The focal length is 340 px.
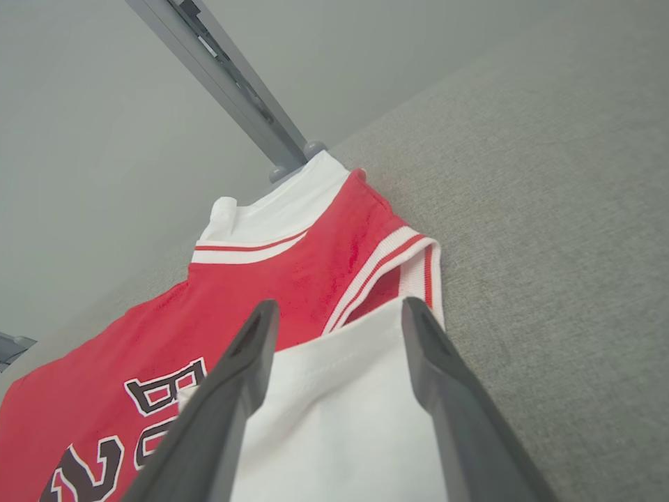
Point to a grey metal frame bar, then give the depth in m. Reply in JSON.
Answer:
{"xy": [225, 77], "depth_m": 0.449}

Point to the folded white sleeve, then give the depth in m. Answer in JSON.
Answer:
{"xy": [337, 418], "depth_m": 0.140}

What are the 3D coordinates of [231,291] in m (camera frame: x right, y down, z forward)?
(-0.069, 0.028, 0.232)

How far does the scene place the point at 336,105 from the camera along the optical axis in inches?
21.15

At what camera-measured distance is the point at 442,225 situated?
183 mm

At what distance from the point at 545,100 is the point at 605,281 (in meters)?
0.13

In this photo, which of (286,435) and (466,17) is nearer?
(286,435)

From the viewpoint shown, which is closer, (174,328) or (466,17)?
(174,328)

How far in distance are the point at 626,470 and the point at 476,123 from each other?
0.635ft

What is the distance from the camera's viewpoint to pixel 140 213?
65.7 centimetres

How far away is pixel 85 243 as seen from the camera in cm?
70.0

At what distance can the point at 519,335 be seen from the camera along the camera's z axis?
0.13 meters

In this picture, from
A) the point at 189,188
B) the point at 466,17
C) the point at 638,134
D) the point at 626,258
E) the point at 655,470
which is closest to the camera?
the point at 655,470

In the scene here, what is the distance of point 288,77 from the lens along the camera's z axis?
0.50 meters

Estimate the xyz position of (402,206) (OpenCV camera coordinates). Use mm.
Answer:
(41, -27, 208)

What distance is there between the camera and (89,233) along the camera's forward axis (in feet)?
2.23

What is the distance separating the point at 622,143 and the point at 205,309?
0.832 ft

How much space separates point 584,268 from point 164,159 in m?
0.61

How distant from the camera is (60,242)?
68.9 cm
